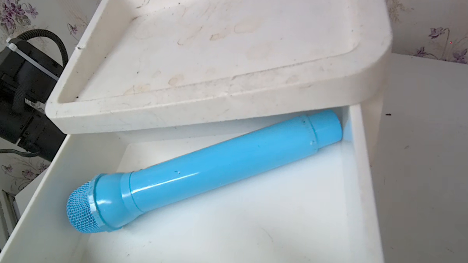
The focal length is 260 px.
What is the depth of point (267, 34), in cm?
19.6
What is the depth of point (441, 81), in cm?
41.4
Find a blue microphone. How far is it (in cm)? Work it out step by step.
Location: (105, 204)
Edges: (68, 217), (335, 114)
Size in the image = sqrt((335 - 68)^2 + (217 - 114)^2) = 286 px
Actual size: about 22.2 cm
Distance from the camera = focal length * actual size / size in the image = 260 * 22.2 / 286 = 20.2 cm
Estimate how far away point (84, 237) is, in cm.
24.1
